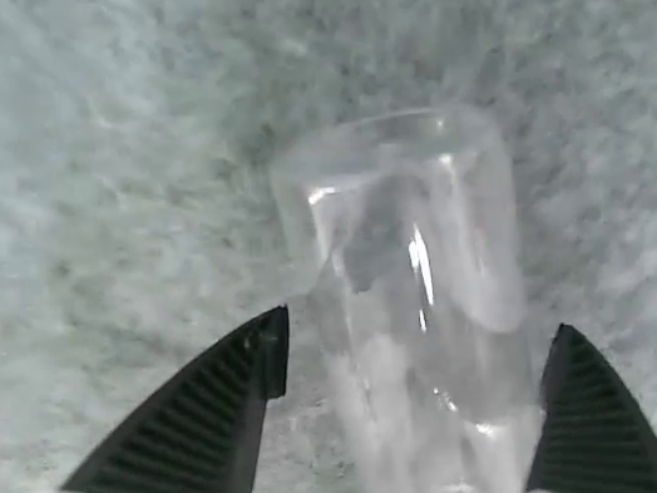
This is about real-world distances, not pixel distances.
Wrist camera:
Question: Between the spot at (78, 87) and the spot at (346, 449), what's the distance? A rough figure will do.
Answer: 115 millimetres

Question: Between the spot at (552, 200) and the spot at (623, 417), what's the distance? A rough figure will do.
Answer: 51 millimetres

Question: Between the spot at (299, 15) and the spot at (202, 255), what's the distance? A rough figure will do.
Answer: 60 millimetres

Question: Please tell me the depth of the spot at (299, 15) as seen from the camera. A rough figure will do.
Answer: 115 millimetres

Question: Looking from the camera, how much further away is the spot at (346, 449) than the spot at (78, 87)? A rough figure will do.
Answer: 35 millimetres

